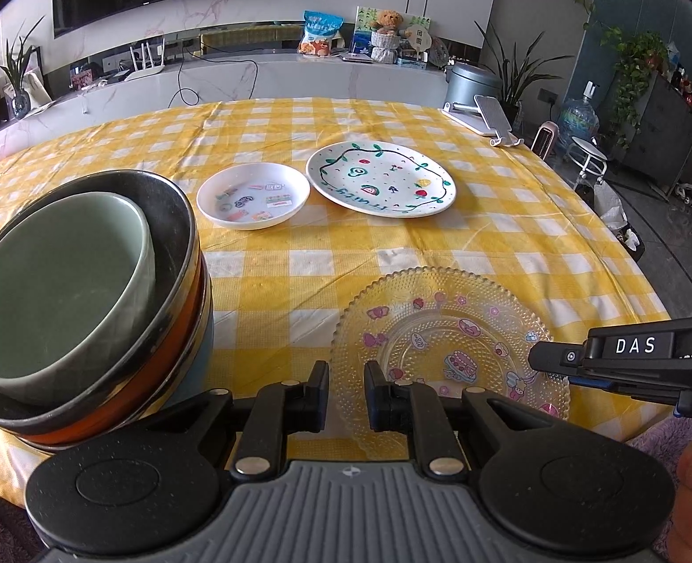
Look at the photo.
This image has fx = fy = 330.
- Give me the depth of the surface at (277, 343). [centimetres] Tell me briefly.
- From where the picture was taken, the surface at (277, 343) is about 18.6 centimetres away.
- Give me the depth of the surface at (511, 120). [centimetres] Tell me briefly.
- From where the picture was taken, the surface at (511, 120) is about 156.3 centimetres away.
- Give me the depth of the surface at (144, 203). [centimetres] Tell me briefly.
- From where the picture was taken, the surface at (144, 203) is about 12.8 centimetres away.
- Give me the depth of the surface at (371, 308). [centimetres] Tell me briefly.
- From where the picture was taken, the surface at (371, 308) is about 19.6 centimetres away.
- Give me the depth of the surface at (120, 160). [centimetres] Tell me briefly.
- From where the picture was taken, the surface at (120, 160) is about 32.9 centimetres away.
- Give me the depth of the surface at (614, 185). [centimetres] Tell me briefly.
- From where the picture was taken, the surface at (614, 185) is about 163.8 centimetres away.
